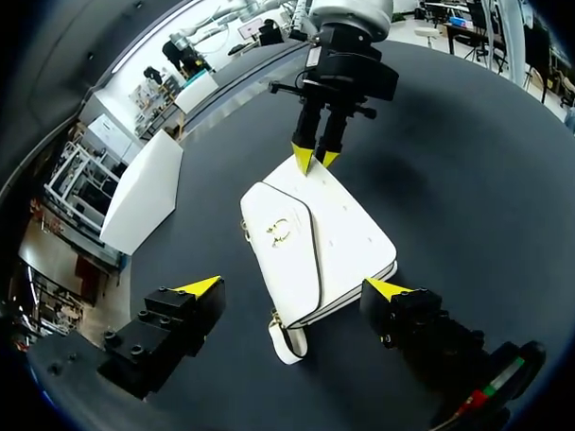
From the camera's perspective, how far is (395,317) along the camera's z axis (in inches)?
2.64

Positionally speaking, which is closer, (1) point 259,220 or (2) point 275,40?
(1) point 259,220

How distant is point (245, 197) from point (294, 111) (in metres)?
0.308

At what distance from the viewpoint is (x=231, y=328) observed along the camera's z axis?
255 mm

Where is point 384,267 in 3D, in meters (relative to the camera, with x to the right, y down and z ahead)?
(0.083, 0.045, 0.153)

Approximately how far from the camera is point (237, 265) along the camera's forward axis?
12.10 inches

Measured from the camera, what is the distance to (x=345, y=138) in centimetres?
33.5

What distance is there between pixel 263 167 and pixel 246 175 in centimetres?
4.3

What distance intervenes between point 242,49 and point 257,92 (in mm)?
4254

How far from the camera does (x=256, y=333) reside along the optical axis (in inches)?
9.26

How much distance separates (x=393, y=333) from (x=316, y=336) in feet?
0.542

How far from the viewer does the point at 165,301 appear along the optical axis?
6.6cm

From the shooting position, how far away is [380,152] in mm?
285

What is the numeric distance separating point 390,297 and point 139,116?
5977mm

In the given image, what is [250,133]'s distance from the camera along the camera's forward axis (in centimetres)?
51.1

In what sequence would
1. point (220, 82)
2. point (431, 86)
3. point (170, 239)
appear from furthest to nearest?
point (220, 82)
point (170, 239)
point (431, 86)

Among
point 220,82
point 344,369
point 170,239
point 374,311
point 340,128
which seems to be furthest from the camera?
point 220,82

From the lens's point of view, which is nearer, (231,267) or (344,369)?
(344,369)

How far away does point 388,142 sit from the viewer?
0.944ft

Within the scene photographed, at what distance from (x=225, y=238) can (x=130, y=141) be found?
521.6 centimetres

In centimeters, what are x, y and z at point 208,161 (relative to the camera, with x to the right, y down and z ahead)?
(-23.6, -16.1, 55.0)

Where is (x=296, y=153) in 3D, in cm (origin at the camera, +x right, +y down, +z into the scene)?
(1.1, -7.7, 24.0)

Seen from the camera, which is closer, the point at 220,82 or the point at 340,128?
the point at 340,128
